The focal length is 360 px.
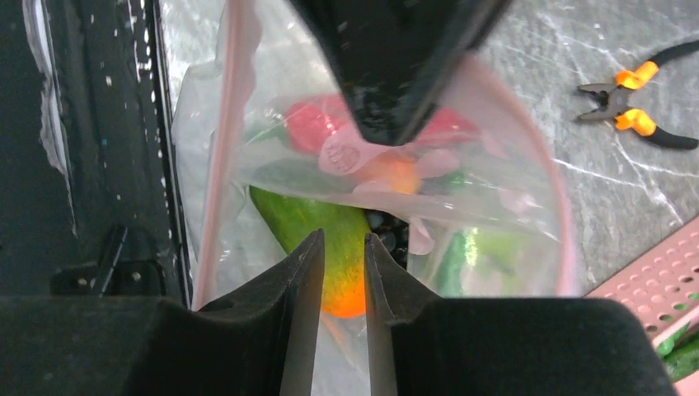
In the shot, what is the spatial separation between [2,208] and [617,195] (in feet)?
1.63

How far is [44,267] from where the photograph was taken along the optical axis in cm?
24.6

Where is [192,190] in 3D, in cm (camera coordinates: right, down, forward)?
(-12.2, -0.5, 26.5)

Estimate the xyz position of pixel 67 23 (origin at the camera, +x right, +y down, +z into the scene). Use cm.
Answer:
(-19.5, -11.6, 23.8)

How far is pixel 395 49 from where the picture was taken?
0.07 metres

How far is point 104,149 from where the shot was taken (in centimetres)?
25.0

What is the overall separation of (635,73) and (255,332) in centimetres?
39.7

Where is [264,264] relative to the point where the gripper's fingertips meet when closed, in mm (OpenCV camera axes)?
(-66, 35, 130)

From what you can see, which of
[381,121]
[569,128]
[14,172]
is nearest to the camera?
[381,121]

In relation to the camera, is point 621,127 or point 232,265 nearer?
point 232,265

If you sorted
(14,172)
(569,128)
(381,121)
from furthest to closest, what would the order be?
(569,128), (14,172), (381,121)

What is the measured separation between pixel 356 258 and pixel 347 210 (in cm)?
3.4

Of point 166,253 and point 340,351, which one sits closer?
point 166,253

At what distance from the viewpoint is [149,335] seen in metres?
0.03

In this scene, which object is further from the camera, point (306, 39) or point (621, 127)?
point (621, 127)

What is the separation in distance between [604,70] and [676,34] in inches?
3.32

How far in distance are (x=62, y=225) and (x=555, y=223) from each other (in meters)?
0.40

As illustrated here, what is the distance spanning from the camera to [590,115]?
0.31 metres

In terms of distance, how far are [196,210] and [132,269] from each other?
6.0 centimetres

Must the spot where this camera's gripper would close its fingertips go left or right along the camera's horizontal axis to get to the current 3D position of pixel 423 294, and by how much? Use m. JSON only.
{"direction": "right", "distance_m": 0.022}

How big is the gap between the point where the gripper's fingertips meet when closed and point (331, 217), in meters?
0.10

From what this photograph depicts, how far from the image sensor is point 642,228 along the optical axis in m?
0.34

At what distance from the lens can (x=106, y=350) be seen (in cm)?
3.1

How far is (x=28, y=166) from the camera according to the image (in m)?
0.24

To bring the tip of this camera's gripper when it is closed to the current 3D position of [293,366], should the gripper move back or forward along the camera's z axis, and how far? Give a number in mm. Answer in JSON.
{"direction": "back", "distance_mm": 65}

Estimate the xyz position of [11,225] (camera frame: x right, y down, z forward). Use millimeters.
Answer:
(-234, 20, 241)

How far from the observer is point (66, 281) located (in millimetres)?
247
